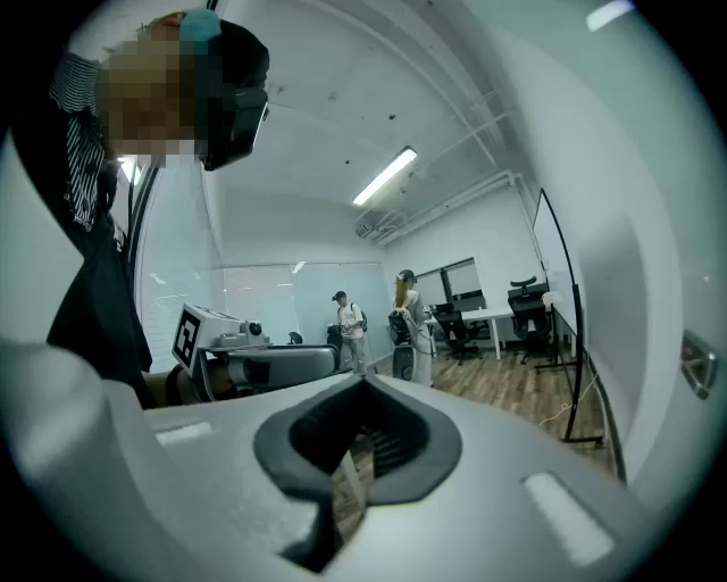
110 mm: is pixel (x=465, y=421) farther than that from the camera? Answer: No.
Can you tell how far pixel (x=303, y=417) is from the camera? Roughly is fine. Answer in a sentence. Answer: Along the camera's viewing axis, pixel (x=303, y=417) is 61 mm out.
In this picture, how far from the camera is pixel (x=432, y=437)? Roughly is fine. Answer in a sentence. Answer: The range from the camera to pixel (x=432, y=437) is 50 mm.
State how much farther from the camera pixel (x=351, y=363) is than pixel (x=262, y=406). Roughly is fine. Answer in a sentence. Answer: Depth-wise, pixel (x=351, y=363) exceeds pixel (x=262, y=406) by 2901 mm.
